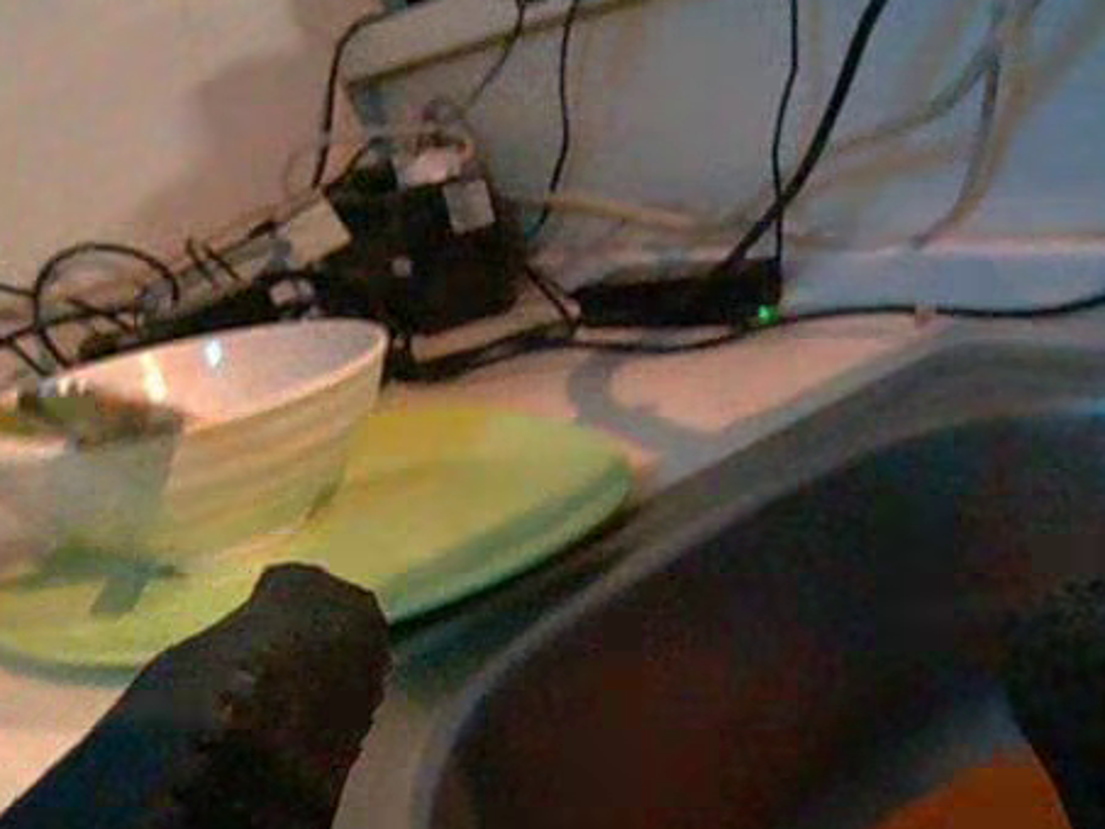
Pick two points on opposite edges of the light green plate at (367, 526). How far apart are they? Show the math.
Physical size ≈ 22.5 cm
Endpoints: (51, 663), (589, 432)
Size in pixels = sqrt((589 - 51)^2 + (663 - 432)^2) = 585 px
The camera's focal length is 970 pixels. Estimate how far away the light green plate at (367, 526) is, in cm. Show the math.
Depth = focal length * physical size / size in pixels = 970 * 22.5 / 585 = 37.3 cm
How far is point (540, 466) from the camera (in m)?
0.412
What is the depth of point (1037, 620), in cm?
9.5
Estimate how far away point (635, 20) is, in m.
0.597
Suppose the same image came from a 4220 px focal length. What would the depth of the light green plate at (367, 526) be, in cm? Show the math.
Depth = focal length * physical size / size in pixels = 4220 * 22.5 / 585 = 162.3 cm
